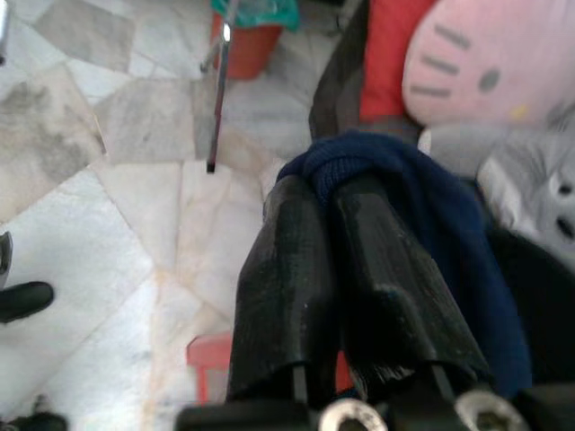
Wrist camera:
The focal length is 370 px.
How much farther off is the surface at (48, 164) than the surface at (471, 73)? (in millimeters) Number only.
241
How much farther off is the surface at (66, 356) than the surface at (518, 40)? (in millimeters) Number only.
108
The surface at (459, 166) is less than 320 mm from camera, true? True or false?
false
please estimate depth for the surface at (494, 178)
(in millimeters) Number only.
688
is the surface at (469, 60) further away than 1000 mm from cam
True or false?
false
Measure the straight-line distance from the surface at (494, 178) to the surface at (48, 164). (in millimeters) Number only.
1013
